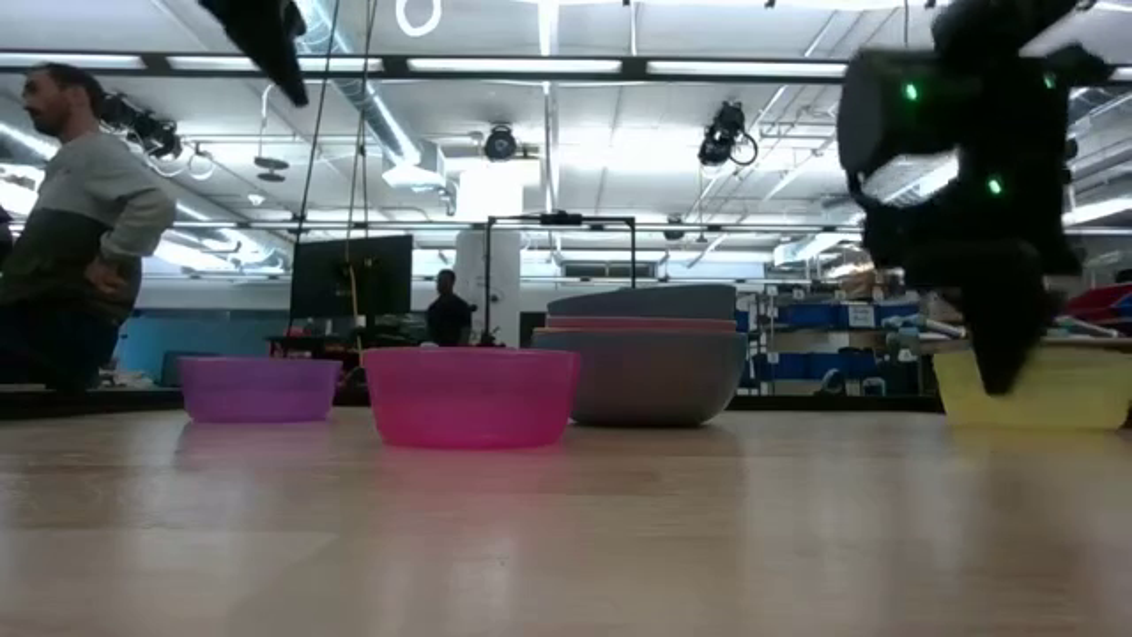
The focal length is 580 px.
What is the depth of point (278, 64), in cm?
42.0
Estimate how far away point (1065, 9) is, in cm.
34.5
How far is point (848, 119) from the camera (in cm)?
37.7
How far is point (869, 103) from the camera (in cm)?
35.2
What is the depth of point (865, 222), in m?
0.402
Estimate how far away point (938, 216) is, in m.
0.381
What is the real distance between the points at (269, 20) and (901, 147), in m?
0.435
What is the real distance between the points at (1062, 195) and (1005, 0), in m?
0.120
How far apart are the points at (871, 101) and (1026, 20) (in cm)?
9.5
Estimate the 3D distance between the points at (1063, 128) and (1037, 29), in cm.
6.4
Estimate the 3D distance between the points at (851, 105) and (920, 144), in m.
0.050
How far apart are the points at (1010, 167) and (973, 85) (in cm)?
5.5
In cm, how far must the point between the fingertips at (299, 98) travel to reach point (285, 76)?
2.3
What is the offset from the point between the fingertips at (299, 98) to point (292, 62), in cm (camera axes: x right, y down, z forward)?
0.6, -1.7, -2.4
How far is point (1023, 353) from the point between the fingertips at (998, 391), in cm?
3.6
